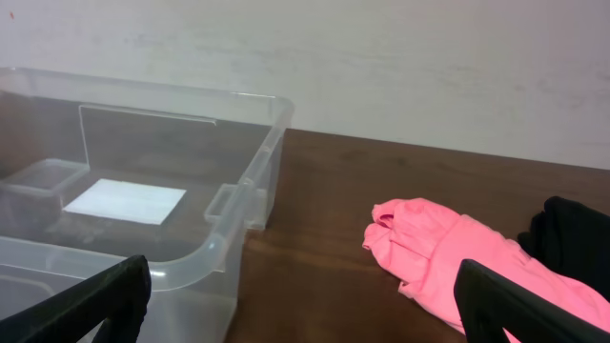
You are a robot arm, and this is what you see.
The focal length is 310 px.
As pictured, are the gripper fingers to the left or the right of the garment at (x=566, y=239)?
Left
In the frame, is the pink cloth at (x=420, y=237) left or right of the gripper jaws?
Right
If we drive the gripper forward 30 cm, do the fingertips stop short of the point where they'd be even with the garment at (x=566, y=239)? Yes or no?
No
